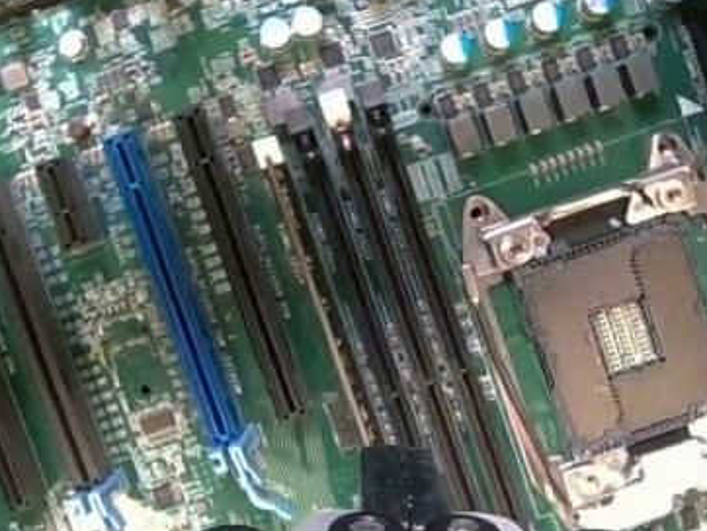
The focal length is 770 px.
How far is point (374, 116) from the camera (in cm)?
20.7
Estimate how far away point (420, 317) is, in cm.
21.7
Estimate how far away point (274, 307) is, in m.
0.214
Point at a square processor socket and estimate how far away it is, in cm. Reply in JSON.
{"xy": [618, 321], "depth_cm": 21.7}
